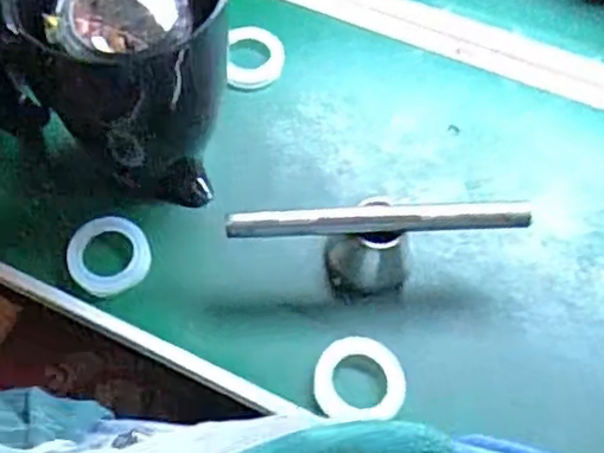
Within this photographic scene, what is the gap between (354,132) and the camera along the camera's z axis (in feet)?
1.959

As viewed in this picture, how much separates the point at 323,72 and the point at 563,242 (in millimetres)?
228

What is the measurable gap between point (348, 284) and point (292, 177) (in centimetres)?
9.3

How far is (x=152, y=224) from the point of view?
0.551 m

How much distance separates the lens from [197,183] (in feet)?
1.812

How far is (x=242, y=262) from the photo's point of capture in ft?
1.800

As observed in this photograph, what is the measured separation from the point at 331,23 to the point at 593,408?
0.367 meters

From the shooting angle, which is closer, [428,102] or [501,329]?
[501,329]

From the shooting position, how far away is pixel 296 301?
54.4cm

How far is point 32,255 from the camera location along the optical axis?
0.611 metres

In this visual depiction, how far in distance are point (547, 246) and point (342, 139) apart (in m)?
0.172

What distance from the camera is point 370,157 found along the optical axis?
587mm

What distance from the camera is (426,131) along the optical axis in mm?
599

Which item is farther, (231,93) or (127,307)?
(231,93)

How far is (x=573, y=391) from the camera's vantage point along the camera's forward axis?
52.7cm

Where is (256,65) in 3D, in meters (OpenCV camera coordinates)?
(-0.039, -0.136, 0.608)

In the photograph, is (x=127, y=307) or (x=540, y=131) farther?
(x=540, y=131)

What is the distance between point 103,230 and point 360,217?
186 mm

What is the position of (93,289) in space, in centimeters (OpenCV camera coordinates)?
(-15.0, 4.5, 52.2)

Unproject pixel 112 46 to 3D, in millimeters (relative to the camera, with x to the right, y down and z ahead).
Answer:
(-118, -111, 437)

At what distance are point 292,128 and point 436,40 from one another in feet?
0.510
